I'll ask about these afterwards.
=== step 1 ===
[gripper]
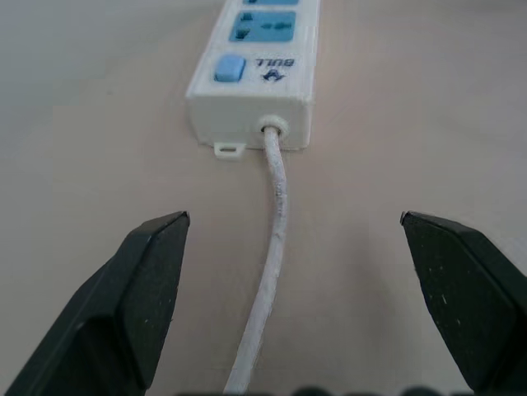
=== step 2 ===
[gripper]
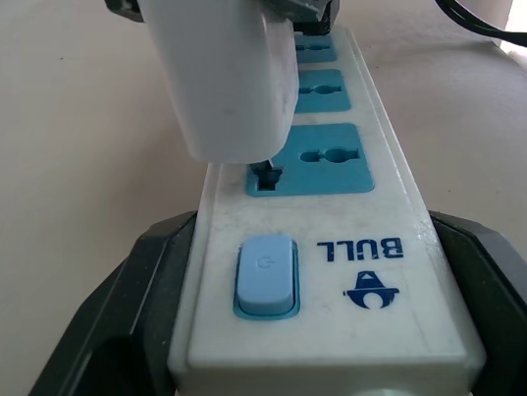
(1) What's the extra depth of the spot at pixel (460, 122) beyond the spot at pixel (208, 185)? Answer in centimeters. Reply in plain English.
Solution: Something like 6.7 cm.
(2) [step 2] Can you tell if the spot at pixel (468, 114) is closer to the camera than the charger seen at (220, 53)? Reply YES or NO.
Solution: NO
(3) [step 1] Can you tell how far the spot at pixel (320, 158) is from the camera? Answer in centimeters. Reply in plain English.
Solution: Somewhere near 15.5 cm.
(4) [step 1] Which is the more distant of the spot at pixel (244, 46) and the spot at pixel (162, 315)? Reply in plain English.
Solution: That would be the spot at pixel (244, 46).
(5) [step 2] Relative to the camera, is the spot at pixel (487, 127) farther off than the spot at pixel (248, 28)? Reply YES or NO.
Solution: YES
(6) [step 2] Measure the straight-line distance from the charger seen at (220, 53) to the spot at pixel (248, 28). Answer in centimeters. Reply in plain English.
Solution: About 0.6 cm, straight-line.
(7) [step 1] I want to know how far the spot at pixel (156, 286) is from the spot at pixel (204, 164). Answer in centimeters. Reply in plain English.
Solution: Around 9.3 cm, point to point.
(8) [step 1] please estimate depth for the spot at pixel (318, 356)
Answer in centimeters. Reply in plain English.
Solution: 9.7 cm, roughly.
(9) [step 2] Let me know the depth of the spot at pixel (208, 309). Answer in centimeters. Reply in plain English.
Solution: That's 7.2 cm.
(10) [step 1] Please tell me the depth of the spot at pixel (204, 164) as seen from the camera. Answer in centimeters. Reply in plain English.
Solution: Somewhere near 15.9 cm.
